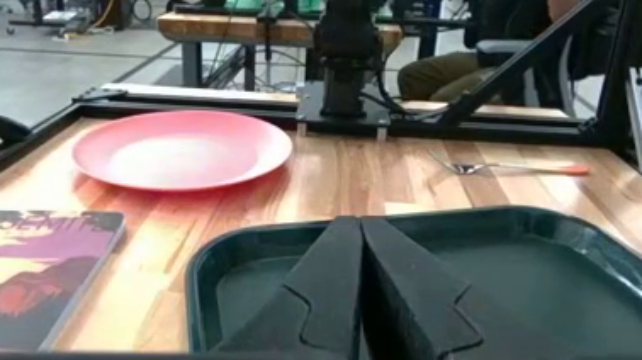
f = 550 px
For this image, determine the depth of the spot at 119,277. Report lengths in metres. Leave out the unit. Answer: 0.425
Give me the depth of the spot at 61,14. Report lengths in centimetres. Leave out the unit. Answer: 499.8
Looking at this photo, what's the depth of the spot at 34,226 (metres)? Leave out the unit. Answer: 0.473
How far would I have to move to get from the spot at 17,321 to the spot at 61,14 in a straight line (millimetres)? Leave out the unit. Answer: 5398
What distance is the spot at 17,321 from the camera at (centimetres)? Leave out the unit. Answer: 36.3
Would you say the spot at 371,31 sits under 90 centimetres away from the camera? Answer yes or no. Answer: Yes.
